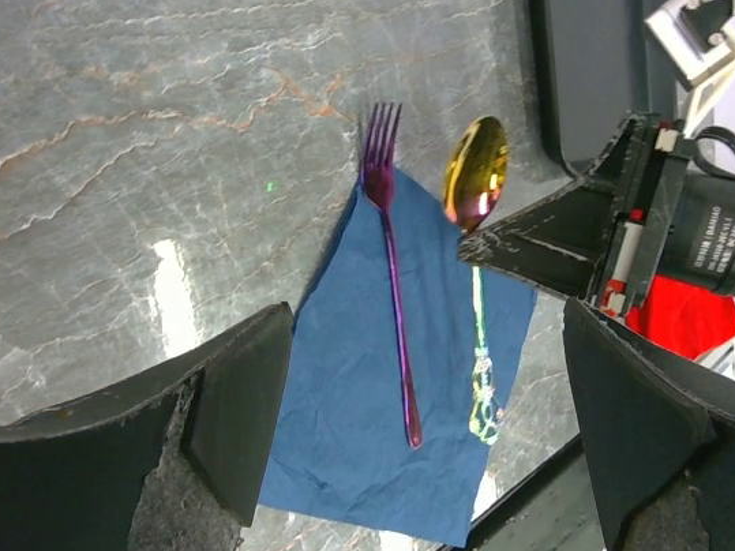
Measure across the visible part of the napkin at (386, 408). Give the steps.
Physical size ≈ 20.4 cm
Edges: (363, 525), (430, 197)
Apparent size = √((430 − 363)² + (525 − 197)²) = 335 px
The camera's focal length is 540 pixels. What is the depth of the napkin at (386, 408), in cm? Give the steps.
Depth = focal length × physical size ÷ apparent size = 540 × 20.4 ÷ 335 = 32.9 cm
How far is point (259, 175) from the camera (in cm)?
26.6
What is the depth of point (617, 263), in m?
0.255
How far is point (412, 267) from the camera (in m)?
0.336
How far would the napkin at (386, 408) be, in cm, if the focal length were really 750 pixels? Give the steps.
Depth = focal length × physical size ÷ apparent size = 750 × 20.4 ÷ 335 = 45.7 cm
